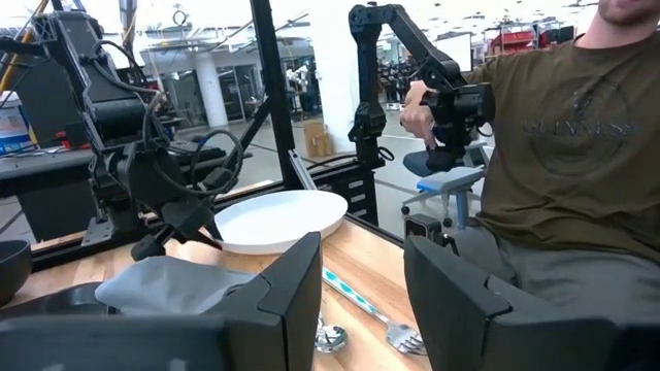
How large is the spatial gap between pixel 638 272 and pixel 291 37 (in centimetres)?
456.9

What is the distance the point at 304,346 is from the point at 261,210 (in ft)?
2.13

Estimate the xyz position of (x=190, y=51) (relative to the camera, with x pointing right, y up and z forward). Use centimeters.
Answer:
(-182.3, 175.9, 423.6)

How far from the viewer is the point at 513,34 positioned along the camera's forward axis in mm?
4174

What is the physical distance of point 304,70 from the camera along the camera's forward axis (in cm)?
452.8

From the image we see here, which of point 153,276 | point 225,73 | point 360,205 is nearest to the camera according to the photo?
point 153,276

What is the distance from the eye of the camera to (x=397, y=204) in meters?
2.79

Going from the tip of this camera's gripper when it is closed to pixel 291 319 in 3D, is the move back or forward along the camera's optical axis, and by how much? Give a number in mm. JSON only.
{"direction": "back", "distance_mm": 45}

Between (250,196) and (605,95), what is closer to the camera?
(605,95)

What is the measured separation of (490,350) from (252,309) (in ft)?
0.14

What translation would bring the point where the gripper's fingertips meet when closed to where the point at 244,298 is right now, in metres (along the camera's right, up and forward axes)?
(-0.027, -0.002, -0.045)

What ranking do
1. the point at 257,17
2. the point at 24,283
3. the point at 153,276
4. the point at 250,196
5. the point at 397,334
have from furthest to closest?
the point at 250,196, the point at 257,17, the point at 24,283, the point at 153,276, the point at 397,334

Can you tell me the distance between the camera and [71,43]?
45.7 cm

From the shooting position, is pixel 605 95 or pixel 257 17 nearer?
pixel 605 95

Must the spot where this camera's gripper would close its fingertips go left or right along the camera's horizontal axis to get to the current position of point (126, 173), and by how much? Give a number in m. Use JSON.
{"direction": "left", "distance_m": 0.243}

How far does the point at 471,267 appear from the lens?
0.08 meters

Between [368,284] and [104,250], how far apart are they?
20.33 inches

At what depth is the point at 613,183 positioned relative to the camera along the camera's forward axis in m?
0.50

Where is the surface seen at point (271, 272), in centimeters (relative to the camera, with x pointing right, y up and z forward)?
(-1.4, -1.9, 7.6)

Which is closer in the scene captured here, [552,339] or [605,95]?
[552,339]

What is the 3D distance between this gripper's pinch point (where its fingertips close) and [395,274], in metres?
0.35

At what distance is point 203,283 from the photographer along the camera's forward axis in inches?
16.58

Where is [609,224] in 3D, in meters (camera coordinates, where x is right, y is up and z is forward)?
(0.428, -0.055, 0.510)

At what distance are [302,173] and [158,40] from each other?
14.224ft

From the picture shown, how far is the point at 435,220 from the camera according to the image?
1.474 ft

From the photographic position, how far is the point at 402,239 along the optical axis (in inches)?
19.94

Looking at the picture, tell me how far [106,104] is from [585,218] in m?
0.71
